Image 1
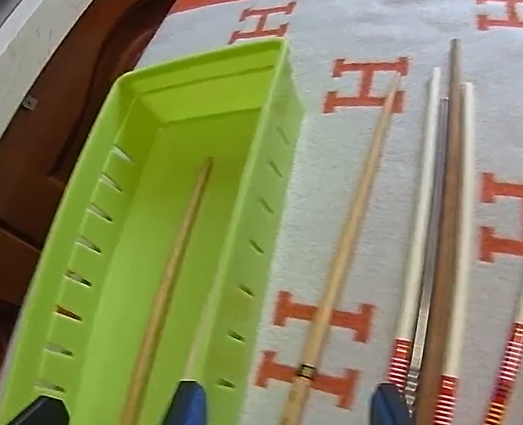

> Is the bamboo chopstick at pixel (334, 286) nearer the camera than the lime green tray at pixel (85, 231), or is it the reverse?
The bamboo chopstick
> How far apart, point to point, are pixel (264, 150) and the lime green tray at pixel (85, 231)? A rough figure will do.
Around 5 in
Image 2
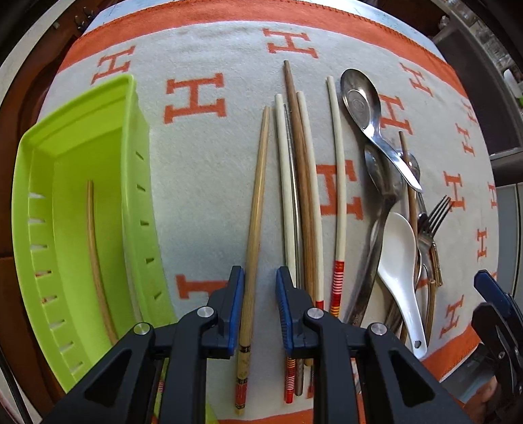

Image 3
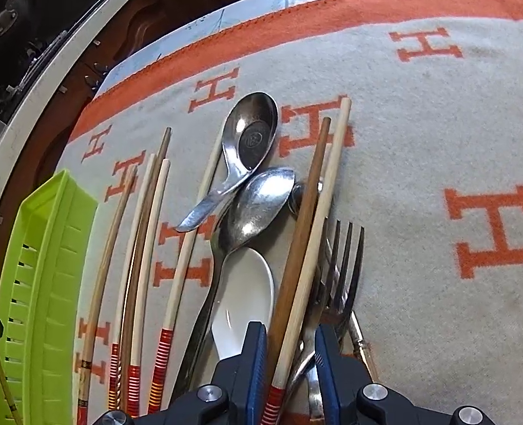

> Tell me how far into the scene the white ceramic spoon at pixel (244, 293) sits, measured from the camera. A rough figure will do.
Around 6 in
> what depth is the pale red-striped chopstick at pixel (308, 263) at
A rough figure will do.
Around 6 in
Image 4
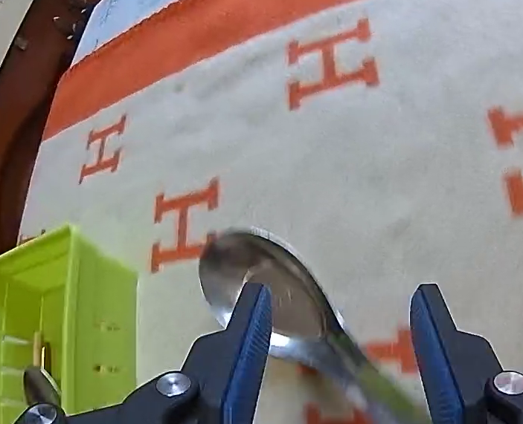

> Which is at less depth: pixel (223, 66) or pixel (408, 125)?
Pixel (408, 125)
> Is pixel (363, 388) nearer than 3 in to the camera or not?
Nope
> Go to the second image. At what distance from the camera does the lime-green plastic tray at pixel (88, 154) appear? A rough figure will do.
Around 4 in
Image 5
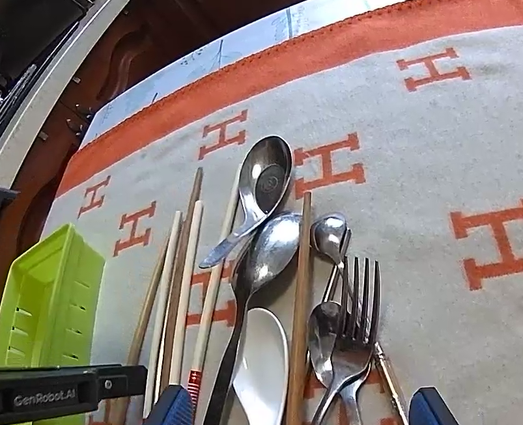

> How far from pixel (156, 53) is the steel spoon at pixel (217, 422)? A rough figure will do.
Around 33 in
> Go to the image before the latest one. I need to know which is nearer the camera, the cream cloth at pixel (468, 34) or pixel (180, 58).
The cream cloth at pixel (468, 34)
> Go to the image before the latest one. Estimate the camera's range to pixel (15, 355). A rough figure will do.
Around 10 in
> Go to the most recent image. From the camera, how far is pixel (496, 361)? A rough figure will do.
Around 6 in
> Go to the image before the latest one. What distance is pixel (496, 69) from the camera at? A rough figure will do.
Around 6 in
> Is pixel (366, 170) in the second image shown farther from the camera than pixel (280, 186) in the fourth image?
Nope
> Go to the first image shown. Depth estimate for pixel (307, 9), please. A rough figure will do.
Around 13 in
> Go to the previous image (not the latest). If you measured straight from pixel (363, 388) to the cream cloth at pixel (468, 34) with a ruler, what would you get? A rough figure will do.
Around 6 in
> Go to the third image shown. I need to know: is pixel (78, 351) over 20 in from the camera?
Nope
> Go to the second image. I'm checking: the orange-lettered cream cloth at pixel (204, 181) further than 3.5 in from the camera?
Yep
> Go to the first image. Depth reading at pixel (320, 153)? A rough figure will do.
Around 10 in
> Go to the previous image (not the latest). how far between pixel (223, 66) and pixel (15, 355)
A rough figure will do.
Around 9 in
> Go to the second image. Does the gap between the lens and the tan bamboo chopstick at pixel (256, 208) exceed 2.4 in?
Yep
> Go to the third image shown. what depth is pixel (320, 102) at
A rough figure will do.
Around 8 in
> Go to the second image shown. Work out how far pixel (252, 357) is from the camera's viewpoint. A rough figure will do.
Around 5 in
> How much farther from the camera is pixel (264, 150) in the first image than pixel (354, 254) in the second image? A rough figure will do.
3 in
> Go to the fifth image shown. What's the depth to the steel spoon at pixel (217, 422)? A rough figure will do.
Around 8 in
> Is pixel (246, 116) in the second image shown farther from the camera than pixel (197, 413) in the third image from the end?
Yep
